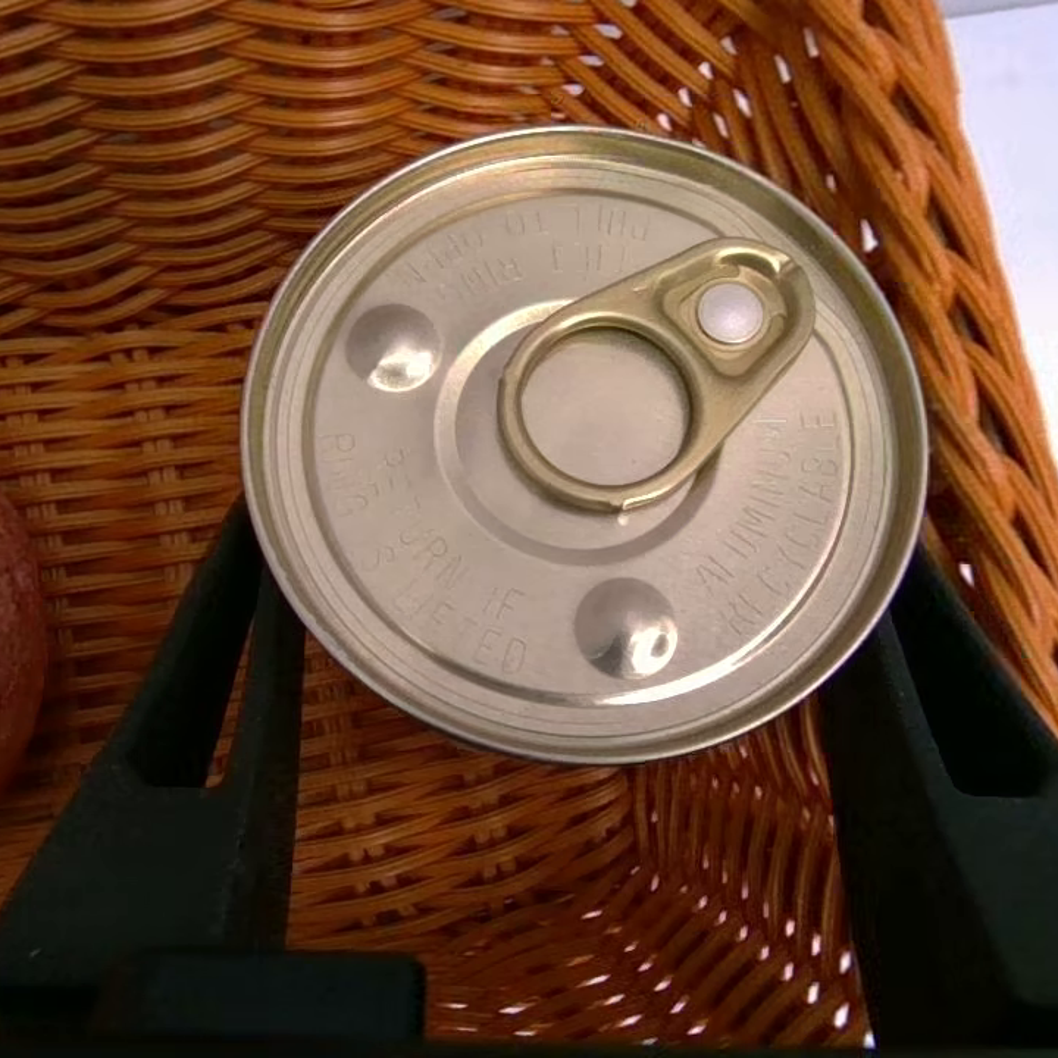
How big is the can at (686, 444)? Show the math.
True size ≈ 6.9 cm
Edge pixels: (243, 444), (926, 444)
Apparent size = 926 - 243 = 683 px
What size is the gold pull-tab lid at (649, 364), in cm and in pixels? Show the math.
True size ≈ 3.3 cm
Edge pixels: (533, 481), (767, 247)
Apparent size = √((767 - 533)² + (481 - 247)²) = 331 px
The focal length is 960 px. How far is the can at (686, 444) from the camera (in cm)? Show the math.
Depth = focal length × true size / apparent size = 960 × 6.9 / 683 = 9.7 cm
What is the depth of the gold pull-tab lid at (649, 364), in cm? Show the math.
Depth = focal length × true size / apparent size = 960 × 3.3 / 331 = 9.6 cm
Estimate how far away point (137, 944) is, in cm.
7.0
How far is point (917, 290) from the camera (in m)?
0.112
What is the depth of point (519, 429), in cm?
9.1
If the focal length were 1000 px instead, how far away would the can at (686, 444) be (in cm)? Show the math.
Depth = focal length × true size / apparent size = 1000 × 6.9 / 683 = 10.1 cm
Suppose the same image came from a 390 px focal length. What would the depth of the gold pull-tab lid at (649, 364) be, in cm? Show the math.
Depth = focal length × true size / apparent size = 390 × 3.3 / 331 = 3.9 cm
